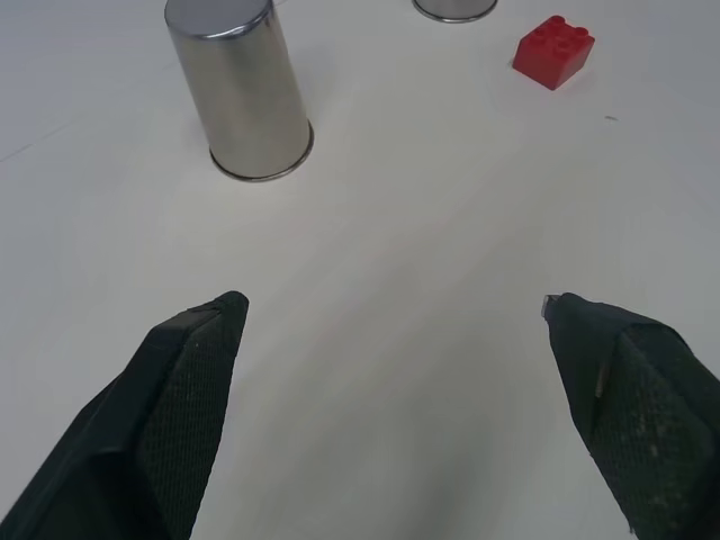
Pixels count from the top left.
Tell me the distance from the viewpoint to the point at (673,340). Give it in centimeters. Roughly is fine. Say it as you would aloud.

seven centimetres

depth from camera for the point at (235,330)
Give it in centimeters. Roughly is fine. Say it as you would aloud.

ten centimetres

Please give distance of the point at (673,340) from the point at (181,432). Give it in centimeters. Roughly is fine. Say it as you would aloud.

eight centimetres

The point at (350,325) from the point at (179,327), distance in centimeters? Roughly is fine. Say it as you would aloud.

thirteen centimetres

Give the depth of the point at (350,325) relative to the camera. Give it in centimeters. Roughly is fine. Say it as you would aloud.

twenty centimetres

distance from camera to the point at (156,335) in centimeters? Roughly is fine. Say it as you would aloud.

seven centimetres

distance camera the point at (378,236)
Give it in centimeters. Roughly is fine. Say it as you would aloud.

twenty-three centimetres

